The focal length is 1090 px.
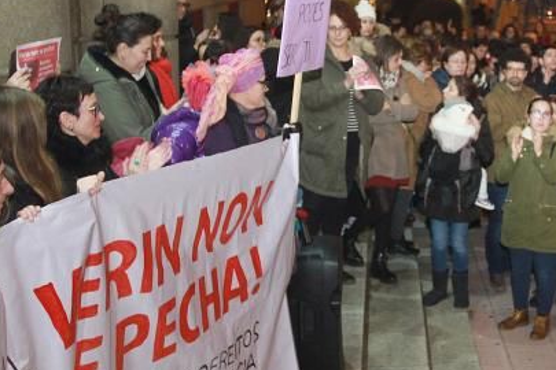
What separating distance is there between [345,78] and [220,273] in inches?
114

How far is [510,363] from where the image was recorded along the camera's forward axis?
7798mm

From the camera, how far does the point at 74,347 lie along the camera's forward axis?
13.1 ft

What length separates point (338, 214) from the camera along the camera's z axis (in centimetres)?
788

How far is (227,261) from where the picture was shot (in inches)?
200

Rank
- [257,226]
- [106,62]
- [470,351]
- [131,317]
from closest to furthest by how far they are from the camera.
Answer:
[131,317]
[257,226]
[106,62]
[470,351]

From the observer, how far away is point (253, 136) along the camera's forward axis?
647 centimetres

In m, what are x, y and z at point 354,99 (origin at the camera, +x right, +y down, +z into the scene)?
(0.55, -0.61, 7.82)

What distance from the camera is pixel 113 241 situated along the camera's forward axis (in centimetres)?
421

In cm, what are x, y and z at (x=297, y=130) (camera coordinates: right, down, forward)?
(10, -28, 573)

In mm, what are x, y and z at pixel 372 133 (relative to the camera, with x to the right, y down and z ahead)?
(748, -407, 8617)

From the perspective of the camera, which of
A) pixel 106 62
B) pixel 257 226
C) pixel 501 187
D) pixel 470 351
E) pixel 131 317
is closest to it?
pixel 131 317

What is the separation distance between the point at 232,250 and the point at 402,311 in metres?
3.73

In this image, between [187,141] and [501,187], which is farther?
[501,187]

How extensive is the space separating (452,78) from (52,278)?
566cm

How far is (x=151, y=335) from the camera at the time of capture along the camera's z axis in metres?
4.46

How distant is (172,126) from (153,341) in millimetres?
1520

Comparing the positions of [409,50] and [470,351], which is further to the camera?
[409,50]

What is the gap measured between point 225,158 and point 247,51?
56.2 inches

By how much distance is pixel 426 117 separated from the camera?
402 inches

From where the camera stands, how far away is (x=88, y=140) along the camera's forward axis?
17.6 ft

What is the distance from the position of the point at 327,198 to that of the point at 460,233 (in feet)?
5.37

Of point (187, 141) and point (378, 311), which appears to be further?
point (378, 311)
